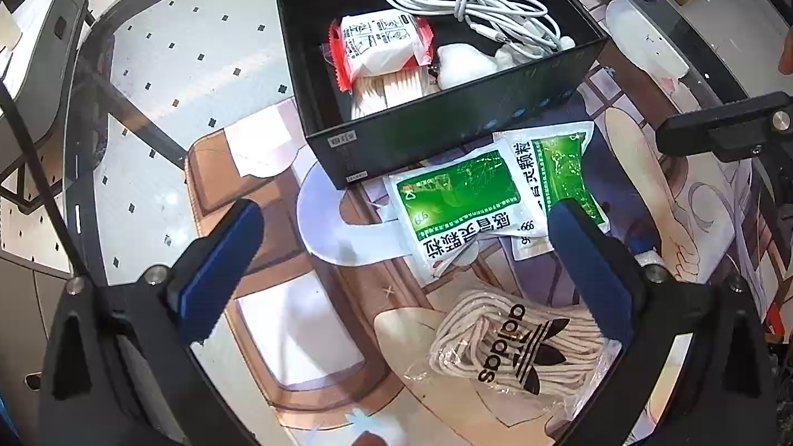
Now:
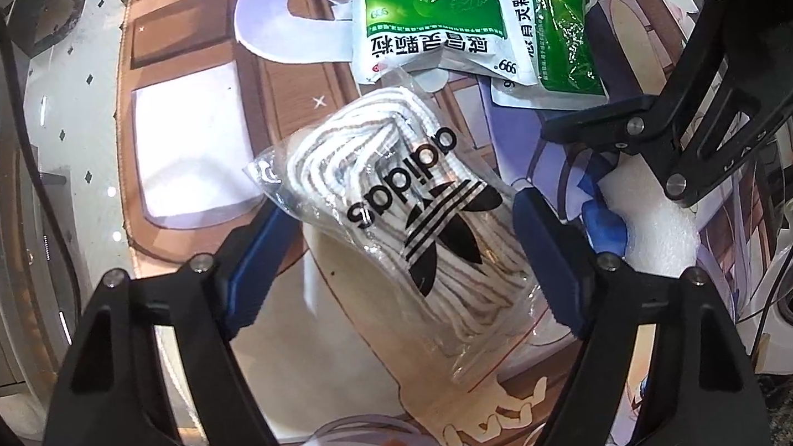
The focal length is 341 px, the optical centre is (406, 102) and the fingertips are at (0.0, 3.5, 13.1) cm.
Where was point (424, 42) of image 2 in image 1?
[463, 236]
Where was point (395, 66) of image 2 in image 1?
[449, 261]
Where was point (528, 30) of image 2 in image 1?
[536, 190]
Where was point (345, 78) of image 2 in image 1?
[402, 268]
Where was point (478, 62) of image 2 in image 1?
[503, 233]
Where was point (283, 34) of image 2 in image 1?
[346, 242]
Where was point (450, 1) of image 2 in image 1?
[470, 185]
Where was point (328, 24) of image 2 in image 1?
[378, 227]
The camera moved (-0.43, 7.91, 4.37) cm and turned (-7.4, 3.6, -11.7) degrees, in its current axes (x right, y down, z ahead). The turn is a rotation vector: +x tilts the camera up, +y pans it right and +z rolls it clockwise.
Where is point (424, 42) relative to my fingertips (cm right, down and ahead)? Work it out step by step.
Same point in image 1: (463, 236)
Lens distortion: too large to triangulate
Depth by eye ≈ 14.1 cm
Right of the camera = (x - centre x) × depth / focal length = (424 - 406) × 14.1 / 341 = 0.7 cm
Down from the camera = (y - centre y) × depth / focal length = (42 - 102) × 14.1 / 341 = -2.5 cm
From the fingertips = (right, down, depth) - fingertips = (0.7, -2.5, 14.1) - (0.0, 3.5, 13.1) = (0.7, -6.0, 1.0) cm
Between the fingers? no
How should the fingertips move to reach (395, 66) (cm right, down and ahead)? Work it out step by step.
Same point in image 1: (449, 261)
Lens distortion: too large to triangulate
Depth by eye ≈ 13.8 cm
Right of the camera = (x - centre x) × depth / focal length = (395 - 406) × 13.8 / 341 = -0.4 cm
Down from the camera = (y - centre y) × depth / focal length = (66 - 102) × 13.8 / 341 = -1.5 cm
From the fingertips = (right, down, depth) - fingertips = (-0.4, -1.5, 13.8) - (0.0, 3.5, 13.1) = (-0.4, -5.0, 0.7) cm
Between the fingers? no
